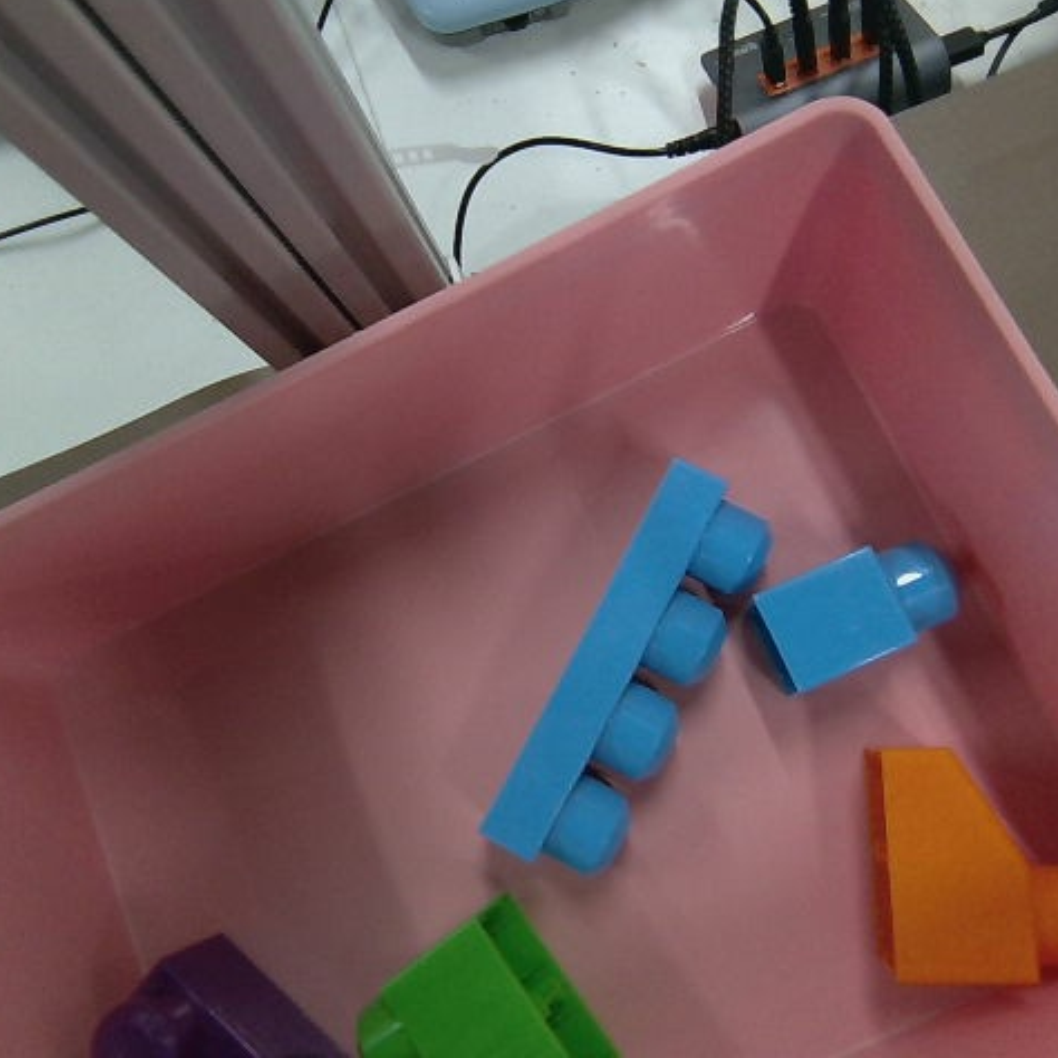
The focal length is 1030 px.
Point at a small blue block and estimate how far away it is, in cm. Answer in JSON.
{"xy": [603, 717], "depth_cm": 30.9}
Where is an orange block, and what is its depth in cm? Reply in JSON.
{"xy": [967, 914], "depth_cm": 28.1}
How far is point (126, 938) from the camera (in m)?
0.347
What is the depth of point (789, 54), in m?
0.463
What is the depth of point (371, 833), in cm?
34.3
